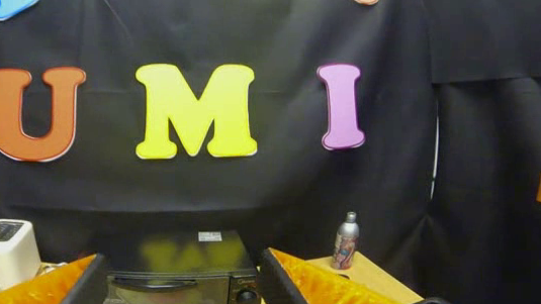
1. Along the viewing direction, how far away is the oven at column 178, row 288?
44.4 cm.
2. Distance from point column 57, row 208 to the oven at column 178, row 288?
50.3 cm.
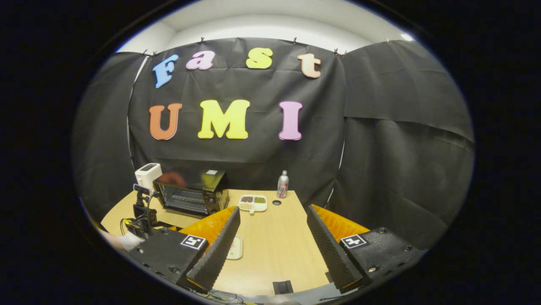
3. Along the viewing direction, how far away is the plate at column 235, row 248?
38.8 cm.
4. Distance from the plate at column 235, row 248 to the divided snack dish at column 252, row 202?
34.0 cm.
